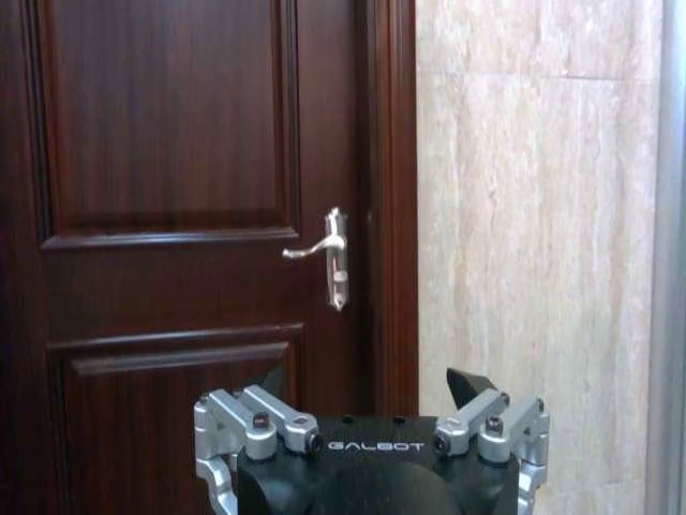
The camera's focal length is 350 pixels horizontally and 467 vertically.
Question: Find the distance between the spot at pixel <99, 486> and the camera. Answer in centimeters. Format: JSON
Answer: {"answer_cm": 62.3}

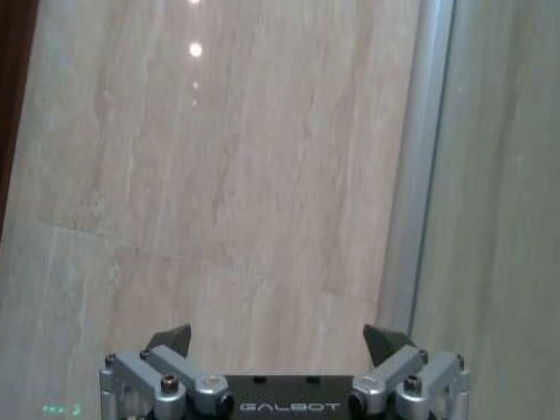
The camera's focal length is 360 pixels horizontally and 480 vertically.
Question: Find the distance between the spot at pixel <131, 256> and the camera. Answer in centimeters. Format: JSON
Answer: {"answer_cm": 52.0}

